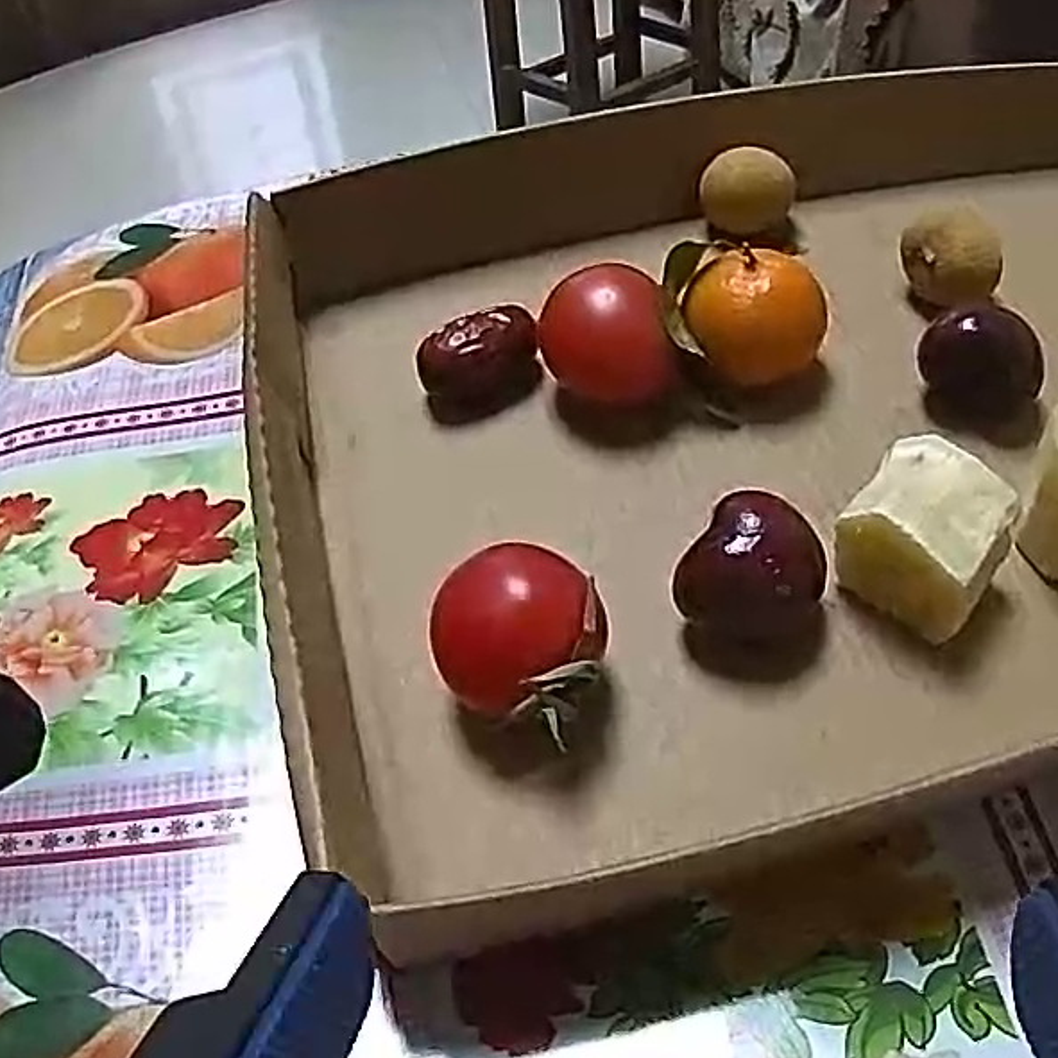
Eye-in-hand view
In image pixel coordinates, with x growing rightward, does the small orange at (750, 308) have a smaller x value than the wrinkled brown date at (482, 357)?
No
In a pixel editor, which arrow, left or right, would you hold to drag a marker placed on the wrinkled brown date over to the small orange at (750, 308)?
Right
